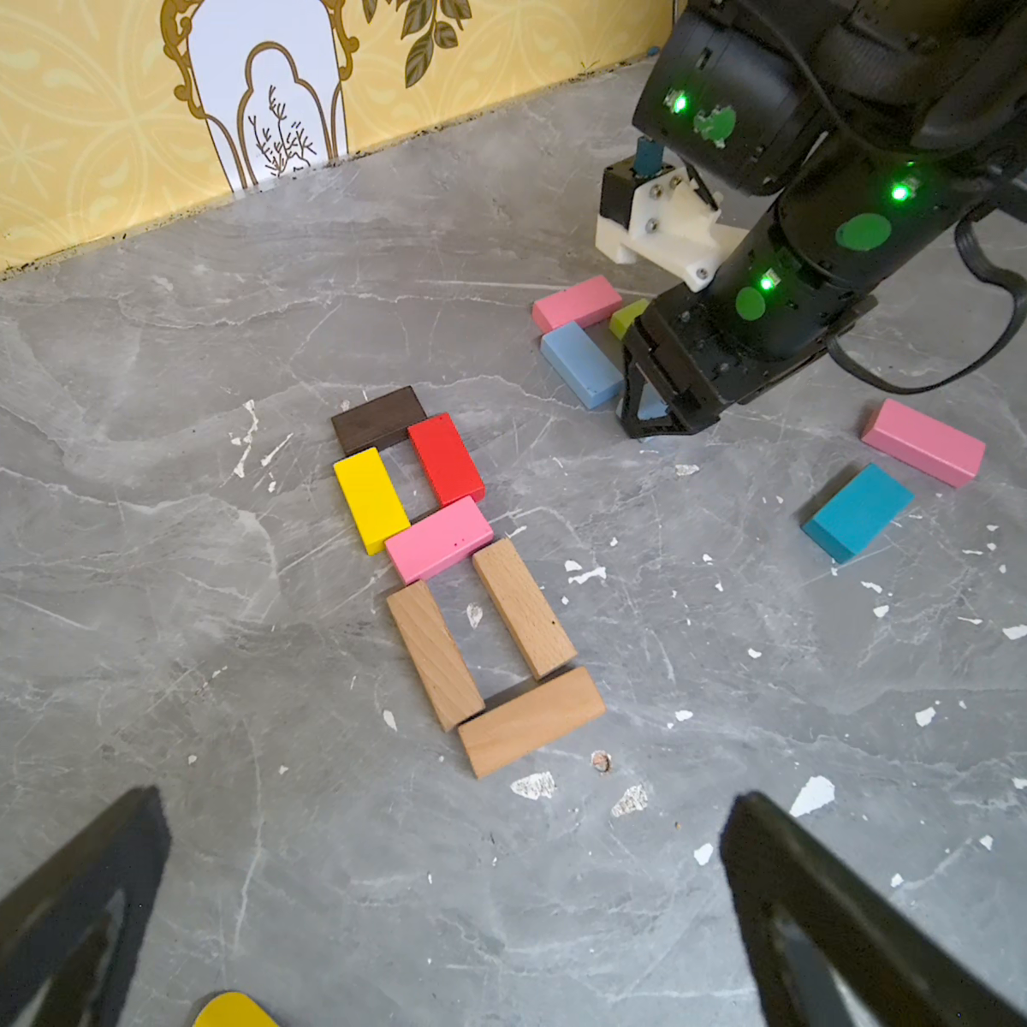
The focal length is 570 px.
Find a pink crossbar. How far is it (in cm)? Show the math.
Pixel: (591, 301)
Edge pixels: (537, 324), (616, 292)
Apparent span = √((616 - 537)² + (324 - 292)²) = 85 px
Physical span ≈ 6.5 cm
Depth = focal length × physical span / apparent span = 570 × 6.5 / 85 = 43.6 cm
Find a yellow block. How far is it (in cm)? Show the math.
Pixel: (363, 476)
Edge pixels: (352, 456), (388, 537)
Apparent span = √((388 - 352)² + (537 - 456)²) = 89 px
Physical span ≈ 5.7 cm
Depth = focal length × physical span / apparent span = 570 × 5.7 / 89 = 36.5 cm
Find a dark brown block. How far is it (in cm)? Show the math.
Pixel: (369, 425)
Edge pixels: (338, 440), (421, 406)
Apparent span = √((421 - 338)² + (440 - 406)²) = 90 px
Physical span ≈ 5.9 cm
Depth = focal length × physical span / apparent span = 570 × 5.9 / 90 = 37.4 cm
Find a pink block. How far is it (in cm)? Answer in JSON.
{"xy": [934, 447], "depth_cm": 35.4}
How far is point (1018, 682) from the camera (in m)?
0.303
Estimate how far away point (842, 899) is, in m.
0.071
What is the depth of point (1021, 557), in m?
0.334
